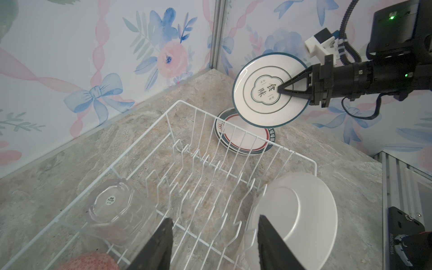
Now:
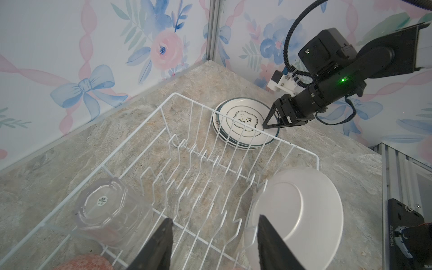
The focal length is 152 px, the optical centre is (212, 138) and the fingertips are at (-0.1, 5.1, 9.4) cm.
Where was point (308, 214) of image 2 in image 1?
[304, 217]
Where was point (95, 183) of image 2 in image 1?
[104, 184]
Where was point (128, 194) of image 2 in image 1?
[135, 194]
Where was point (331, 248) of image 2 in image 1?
[326, 249]
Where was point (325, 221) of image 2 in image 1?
[319, 224]
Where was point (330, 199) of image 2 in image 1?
[326, 204]
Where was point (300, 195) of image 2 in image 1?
[297, 199]
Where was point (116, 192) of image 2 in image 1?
[124, 192]
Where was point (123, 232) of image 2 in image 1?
[128, 231]
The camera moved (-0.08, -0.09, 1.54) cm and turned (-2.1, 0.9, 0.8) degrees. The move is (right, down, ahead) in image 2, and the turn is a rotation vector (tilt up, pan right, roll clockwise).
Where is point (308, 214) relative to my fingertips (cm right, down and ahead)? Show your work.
Same point in image 1: (304, 217)
Lens distortion: small
With the camera's turn undone = (304, 217) rotated by (2.1, -0.9, -0.8) degrees = (300, 208)
Shift in x = 300 - 308 = -8 px, too small to triangulate
Depth by eye ~ 19.7 cm
Right of the camera ~ 12.6 cm
Down from the camera ~ 9.2 cm
From the fingertips = (right, down, depth) - fingertips = (12.6, 9.2, 19.7) - (-0.1, 5.1, 9.4) = (12.7, 4.1, 10.3) cm
Is that point where the fingertips would close? no
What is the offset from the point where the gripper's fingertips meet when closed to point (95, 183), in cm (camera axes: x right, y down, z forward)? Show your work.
Same point in image 1: (104, 184)
Lens distortion: small
With the camera's turn undone = (104, 184) rotated by (2.1, -0.9, -0.8) degrees = (102, 180)
Shift in x = 102 - 95 = 7 px, too small to triangulate
Depth by eye ~ 21.8 cm
Right of the camera ~ -16.8 cm
Down from the camera ~ 6.0 cm
From the fingertips = (right, down, depth) - fingertips = (-16.8, 6.0, 21.8) - (-0.1, 5.1, 9.4) = (-16.7, 0.9, 12.4) cm
Is that point where the fingertips would close? no
